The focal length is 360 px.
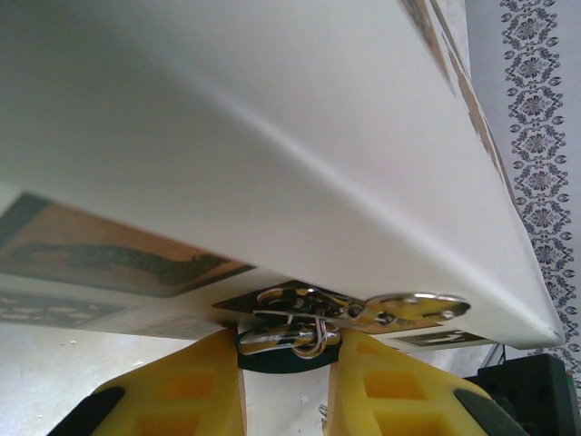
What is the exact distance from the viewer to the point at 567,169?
0.540 metres

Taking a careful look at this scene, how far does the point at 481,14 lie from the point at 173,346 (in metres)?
0.702

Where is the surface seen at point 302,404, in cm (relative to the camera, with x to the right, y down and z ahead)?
(1.1, 11.1, 21.5)

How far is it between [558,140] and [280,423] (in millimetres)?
597

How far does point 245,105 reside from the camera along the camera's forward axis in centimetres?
3.3

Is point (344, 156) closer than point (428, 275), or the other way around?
point (344, 156)

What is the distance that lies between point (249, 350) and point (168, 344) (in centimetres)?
8.8

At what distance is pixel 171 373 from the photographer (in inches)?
2.76

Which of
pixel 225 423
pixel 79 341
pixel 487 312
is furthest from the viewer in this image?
pixel 79 341

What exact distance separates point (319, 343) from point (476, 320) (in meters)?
0.037

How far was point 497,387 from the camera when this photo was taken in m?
0.164

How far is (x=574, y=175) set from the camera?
1.759 feet

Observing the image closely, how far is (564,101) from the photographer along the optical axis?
536 millimetres

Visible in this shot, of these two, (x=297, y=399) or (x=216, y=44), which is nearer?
(x=216, y=44)

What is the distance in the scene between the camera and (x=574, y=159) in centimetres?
53.4

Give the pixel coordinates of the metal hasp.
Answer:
(363, 309)

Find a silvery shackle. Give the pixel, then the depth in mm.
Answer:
(289, 337), 79 mm

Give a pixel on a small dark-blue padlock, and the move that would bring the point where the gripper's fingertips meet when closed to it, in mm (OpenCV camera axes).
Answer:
(283, 356), offset (-1, -2, -9)

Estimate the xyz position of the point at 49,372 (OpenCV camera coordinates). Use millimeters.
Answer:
(-79, 51, 119)

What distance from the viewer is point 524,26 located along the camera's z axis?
55.8 centimetres
